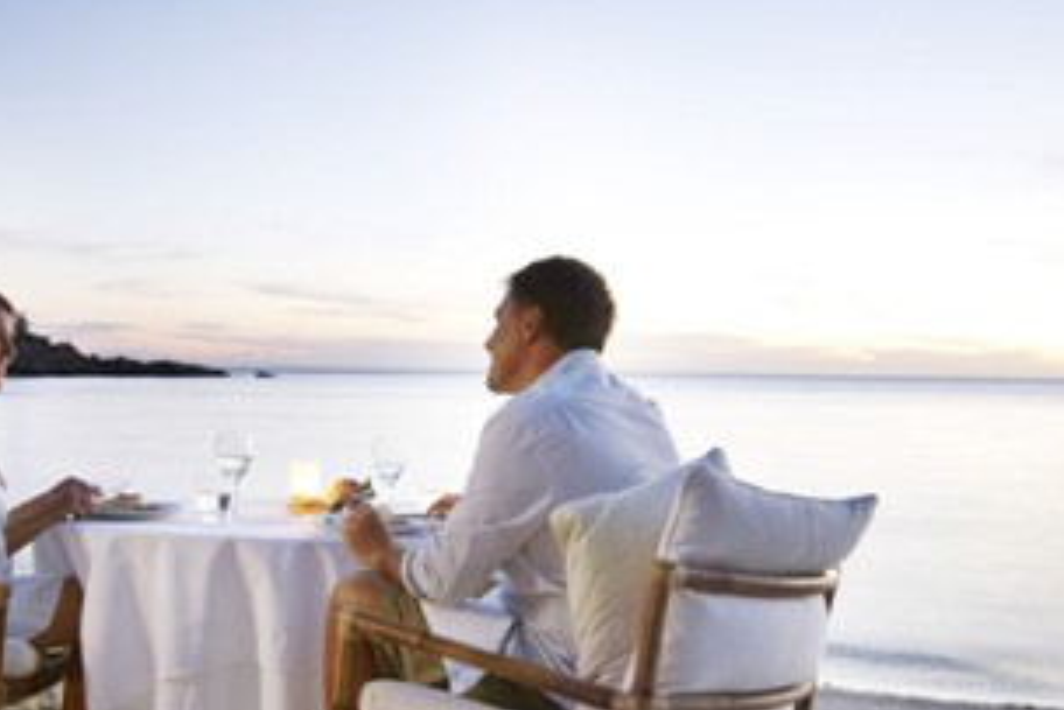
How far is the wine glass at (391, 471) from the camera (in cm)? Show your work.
Opposite edges: (393, 434), (387, 509)
Actual span ≈ 25.0 cm
Span in pixels = √((393 - 387)² + (509 - 434)²) = 75 px
Focal length ≈ 1310 px
Depth = focal length · actual span / span in pixels = 1310 · 25.0 / 75 = 436.7 cm
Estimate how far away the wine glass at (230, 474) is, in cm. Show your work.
Opposite edges: (226, 432), (226, 516)
Actual span ≈ 27.0 cm
Span in pixels = 516 - 432 = 84 px
Depth = focal length · actual span / span in pixels = 1310 · 27.0 / 84 = 421.1 cm
